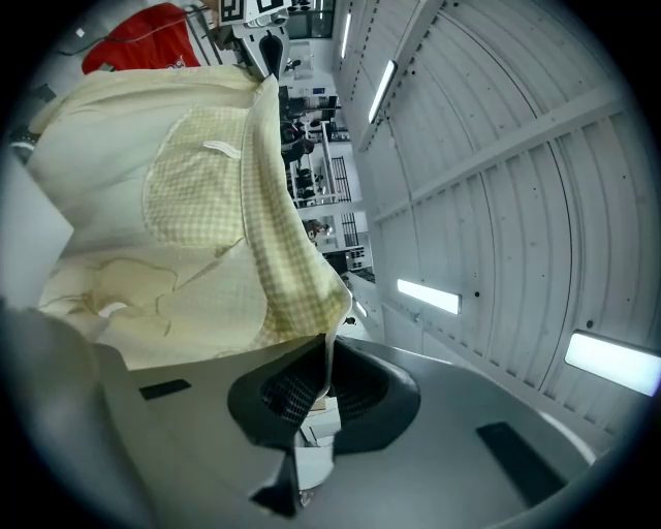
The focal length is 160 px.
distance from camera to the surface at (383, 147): 259 cm.
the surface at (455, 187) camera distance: 136 cm.
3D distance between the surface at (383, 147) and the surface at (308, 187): 172 cm.
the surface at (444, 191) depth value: 154 cm.
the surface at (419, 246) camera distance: 225 cm.
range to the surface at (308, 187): 302 cm.
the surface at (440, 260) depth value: 184 cm.
